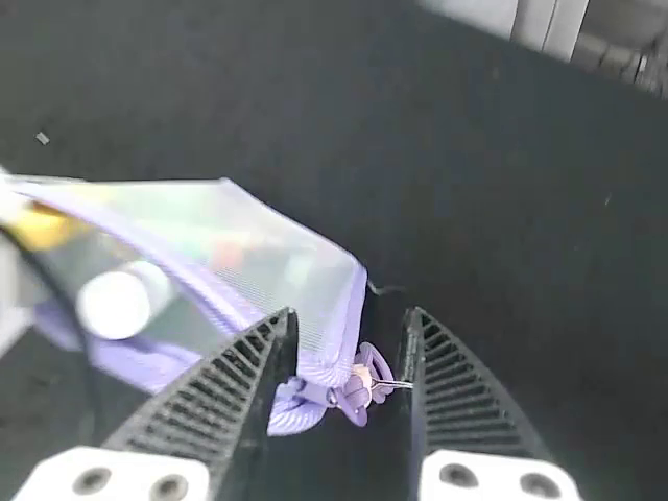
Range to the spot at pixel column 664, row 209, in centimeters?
Looks like 33.9 centimeters.
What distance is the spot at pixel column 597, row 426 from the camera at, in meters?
About 0.302 meters from the camera.
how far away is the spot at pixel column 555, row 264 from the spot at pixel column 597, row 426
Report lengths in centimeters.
They're about 10.7 centimeters apart.
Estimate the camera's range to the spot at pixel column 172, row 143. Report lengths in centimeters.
Its depth is about 37.6 centimeters.
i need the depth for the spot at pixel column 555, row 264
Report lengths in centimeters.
33.2 centimeters, roughly.
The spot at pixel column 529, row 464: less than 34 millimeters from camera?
No
